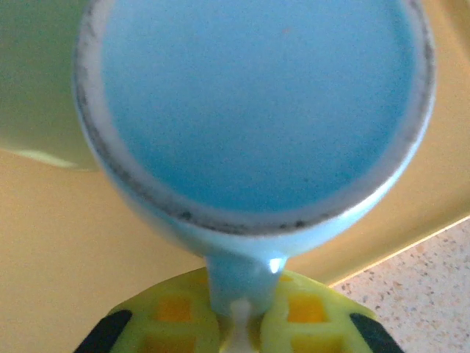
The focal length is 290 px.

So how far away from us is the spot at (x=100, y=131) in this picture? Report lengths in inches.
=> 1.9
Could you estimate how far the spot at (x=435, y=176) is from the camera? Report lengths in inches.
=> 6.3
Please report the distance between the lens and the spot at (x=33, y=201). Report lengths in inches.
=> 5.5
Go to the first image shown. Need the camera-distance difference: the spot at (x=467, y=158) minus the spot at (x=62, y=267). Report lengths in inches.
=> 1.0
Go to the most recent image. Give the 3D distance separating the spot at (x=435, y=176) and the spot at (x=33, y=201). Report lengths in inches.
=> 8.4
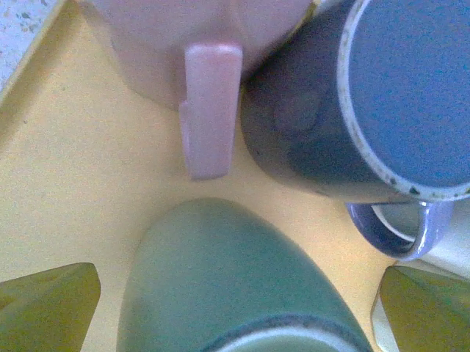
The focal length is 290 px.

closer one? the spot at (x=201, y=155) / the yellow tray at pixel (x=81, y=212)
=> spot at (x=201, y=155)
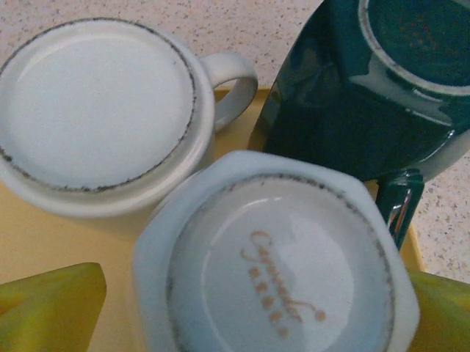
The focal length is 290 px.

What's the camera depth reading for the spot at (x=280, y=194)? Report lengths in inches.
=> 2.4
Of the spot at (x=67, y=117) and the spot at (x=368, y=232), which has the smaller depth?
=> spot at (x=368, y=232)
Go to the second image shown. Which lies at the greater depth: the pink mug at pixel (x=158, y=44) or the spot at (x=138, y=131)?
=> spot at (x=138, y=131)
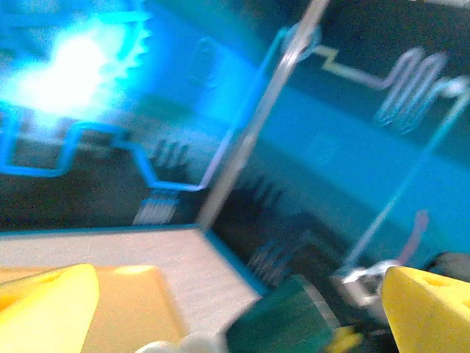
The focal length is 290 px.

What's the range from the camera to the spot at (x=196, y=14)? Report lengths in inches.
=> 27.1
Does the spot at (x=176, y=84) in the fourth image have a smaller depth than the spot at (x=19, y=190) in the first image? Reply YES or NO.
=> NO
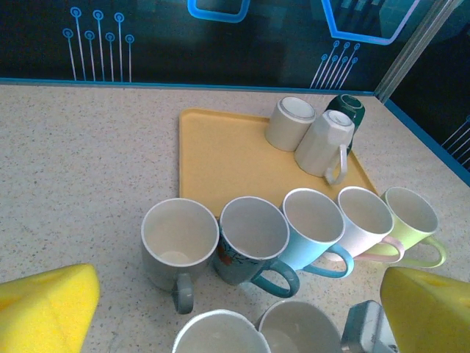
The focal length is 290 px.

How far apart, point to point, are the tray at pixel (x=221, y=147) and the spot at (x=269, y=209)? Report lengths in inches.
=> 9.1
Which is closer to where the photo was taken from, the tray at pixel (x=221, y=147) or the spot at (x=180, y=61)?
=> tray at pixel (x=221, y=147)
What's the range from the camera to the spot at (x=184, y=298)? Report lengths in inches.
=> 10.4
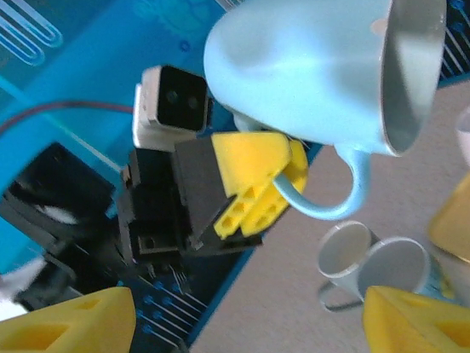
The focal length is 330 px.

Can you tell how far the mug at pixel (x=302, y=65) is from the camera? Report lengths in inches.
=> 5.3
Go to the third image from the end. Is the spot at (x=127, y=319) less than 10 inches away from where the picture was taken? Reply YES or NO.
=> NO
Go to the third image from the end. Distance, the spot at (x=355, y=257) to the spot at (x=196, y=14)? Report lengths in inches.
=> 29.5
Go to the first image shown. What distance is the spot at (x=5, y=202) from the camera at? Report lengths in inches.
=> 5.4
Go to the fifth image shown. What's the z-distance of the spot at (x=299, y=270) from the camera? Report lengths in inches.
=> 16.2
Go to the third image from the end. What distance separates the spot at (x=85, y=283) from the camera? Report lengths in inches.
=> 3.4
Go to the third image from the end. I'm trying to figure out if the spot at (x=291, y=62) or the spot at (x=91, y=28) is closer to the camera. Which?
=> spot at (x=91, y=28)
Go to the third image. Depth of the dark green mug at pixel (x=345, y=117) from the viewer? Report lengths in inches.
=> 3.4
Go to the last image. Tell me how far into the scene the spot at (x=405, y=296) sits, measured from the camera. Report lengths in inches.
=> 3.2
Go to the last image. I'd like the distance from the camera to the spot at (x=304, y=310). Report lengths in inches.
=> 21.2
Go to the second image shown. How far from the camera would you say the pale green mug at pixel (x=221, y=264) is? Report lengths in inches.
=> 3.2
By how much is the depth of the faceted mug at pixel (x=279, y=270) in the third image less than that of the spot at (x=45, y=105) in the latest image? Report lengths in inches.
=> 24.5
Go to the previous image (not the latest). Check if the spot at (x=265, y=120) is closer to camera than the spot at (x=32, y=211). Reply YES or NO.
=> NO
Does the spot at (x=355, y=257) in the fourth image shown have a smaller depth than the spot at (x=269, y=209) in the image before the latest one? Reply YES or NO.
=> NO
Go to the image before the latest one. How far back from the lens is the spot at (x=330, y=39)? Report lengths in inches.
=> 29.1
